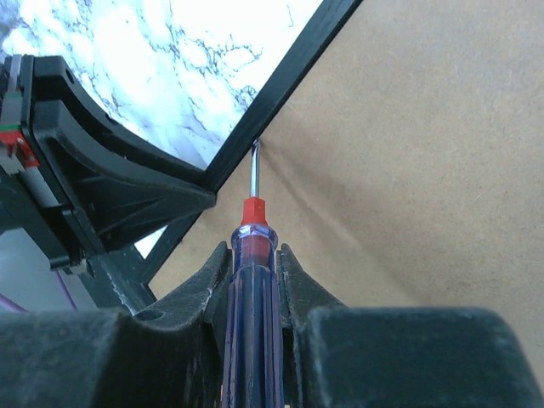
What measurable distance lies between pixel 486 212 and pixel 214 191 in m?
0.167

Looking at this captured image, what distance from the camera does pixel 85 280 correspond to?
1.325 ft

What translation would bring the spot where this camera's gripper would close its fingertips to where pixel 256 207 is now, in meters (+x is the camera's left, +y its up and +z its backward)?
(0.002, 0.019, -0.001)

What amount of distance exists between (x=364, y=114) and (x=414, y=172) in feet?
0.128

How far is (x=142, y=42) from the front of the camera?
0.271 metres

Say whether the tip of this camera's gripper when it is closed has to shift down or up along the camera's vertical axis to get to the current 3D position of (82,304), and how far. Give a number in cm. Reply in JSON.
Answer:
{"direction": "down", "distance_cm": 10.7}

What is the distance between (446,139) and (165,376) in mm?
152

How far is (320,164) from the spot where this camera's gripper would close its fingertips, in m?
0.069

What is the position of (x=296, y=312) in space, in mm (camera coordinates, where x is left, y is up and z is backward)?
(-5, -24, -75)

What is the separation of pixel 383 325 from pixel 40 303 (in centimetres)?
61.9

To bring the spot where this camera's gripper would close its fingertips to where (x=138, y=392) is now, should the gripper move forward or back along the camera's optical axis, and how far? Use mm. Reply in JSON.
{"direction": "back", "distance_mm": 111}

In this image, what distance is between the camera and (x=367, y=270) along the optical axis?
0.616 feet

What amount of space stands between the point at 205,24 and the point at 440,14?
156mm

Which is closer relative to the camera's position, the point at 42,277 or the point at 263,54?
the point at 263,54

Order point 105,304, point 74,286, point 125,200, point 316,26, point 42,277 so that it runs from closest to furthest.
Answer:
1. point 316,26
2. point 125,200
3. point 105,304
4. point 74,286
5. point 42,277

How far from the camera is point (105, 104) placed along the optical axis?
316mm

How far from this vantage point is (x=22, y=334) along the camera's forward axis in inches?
1.29

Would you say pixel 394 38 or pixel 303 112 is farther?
pixel 303 112

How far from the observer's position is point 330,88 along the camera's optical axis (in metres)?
0.179

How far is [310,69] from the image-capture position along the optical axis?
184 mm

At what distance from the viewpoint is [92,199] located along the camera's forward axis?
18.2cm

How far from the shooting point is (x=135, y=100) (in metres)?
0.290

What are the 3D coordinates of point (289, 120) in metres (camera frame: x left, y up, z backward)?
(-0.009, 0.051, -0.197)

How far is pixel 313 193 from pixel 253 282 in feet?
0.330

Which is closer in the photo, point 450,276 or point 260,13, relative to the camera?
point 450,276

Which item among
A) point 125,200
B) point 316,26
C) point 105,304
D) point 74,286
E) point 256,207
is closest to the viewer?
point 256,207

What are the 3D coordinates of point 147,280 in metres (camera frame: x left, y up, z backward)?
(0.120, -0.070, -0.313)
